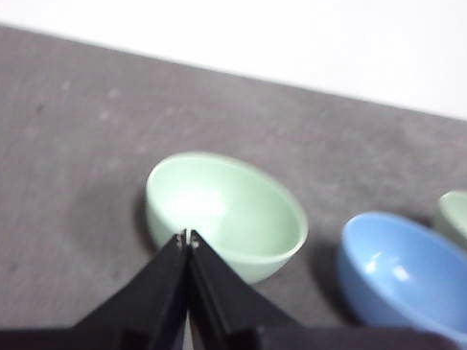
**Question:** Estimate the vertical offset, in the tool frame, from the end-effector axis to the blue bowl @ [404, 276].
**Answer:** Down by 183 mm.

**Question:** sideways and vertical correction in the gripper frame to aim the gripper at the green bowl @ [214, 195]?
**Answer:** Right by 27 mm, then down by 112 mm.

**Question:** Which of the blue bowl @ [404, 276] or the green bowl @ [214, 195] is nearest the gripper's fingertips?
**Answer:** The green bowl.

